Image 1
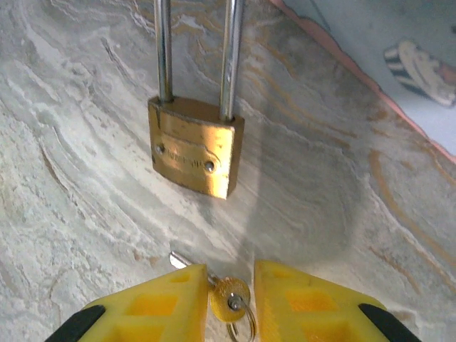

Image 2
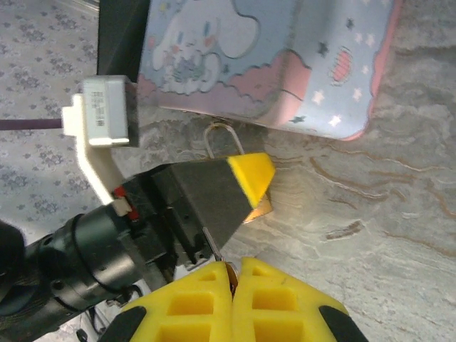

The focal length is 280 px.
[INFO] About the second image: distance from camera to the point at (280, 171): 0.200 meters
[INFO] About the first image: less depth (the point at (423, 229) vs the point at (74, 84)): the point at (423, 229)
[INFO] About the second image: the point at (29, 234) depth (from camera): 0.624 meters
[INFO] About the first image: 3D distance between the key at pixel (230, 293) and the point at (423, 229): 0.063 meters
